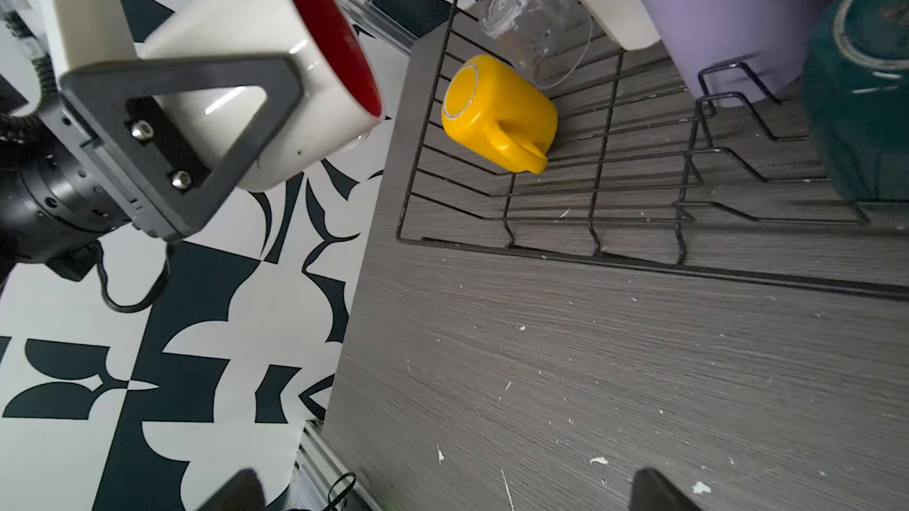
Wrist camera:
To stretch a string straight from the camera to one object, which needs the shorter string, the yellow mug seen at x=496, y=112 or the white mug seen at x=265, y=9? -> the white mug
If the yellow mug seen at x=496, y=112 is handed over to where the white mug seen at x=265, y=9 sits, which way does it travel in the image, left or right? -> left
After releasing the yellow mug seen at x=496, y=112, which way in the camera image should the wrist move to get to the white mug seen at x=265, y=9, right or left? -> left
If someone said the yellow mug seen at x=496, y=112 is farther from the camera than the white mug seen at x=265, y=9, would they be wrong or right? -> right
